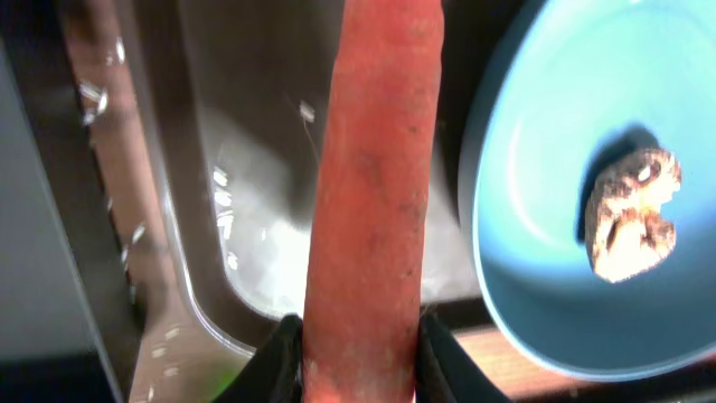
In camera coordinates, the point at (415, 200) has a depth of 0.079 metres.
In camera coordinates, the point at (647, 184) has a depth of 0.160 metres.
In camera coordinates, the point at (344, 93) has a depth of 0.081 metres.
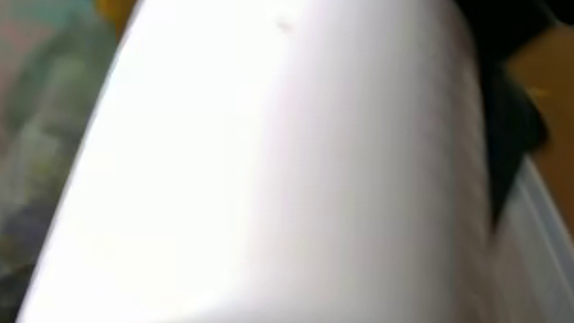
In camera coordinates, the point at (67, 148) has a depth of 1.035 metres.
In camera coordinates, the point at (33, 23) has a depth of 0.903 metres.
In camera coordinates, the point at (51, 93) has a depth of 0.973 metres.
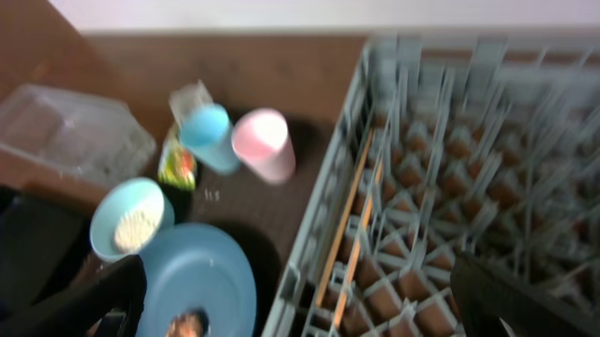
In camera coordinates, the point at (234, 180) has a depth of 0.473 metres.
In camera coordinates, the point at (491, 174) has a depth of 0.313 metres.
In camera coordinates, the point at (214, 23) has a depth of 0.688 metres.
